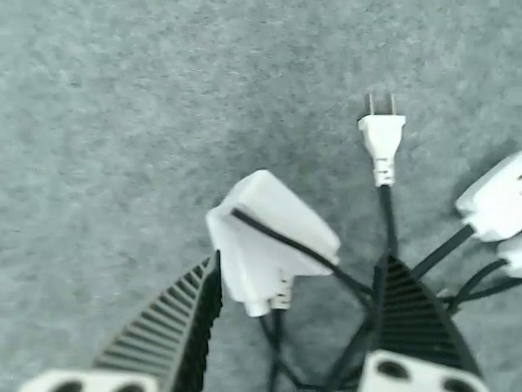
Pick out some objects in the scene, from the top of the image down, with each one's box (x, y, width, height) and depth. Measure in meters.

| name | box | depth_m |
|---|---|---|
| white power plug | [358, 94, 48, 93] | 0.210 |
| white power adapter | [455, 152, 67, 90] | 0.193 |
| white power adapter | [206, 170, 134, 147] | 0.173 |
| black cable | [378, 185, 21, 72] | 0.210 |
| black cable | [412, 225, 62, 53] | 0.199 |
| white power adapter | [498, 234, 24, 44] | 0.193 |
| black cable | [447, 260, 60, 54] | 0.201 |
| black cable | [465, 278, 57, 23] | 0.202 |
| black cable | [268, 310, 16, 82] | 0.197 |
| black cable | [259, 317, 44, 70] | 0.192 |

